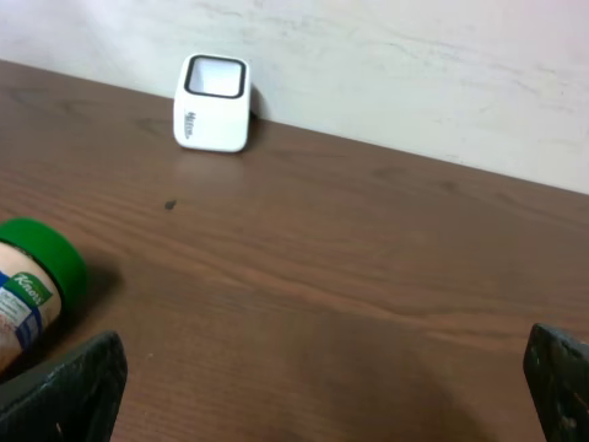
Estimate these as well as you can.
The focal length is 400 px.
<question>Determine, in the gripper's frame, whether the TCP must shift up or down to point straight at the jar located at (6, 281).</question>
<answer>Down</answer>
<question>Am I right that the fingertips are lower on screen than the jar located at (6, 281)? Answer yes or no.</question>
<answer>Yes</answer>
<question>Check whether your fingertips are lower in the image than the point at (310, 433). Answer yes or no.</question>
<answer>No</answer>
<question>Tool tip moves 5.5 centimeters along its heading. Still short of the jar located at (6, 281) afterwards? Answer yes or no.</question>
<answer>Yes</answer>
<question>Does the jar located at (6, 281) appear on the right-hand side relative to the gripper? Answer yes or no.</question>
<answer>No</answer>
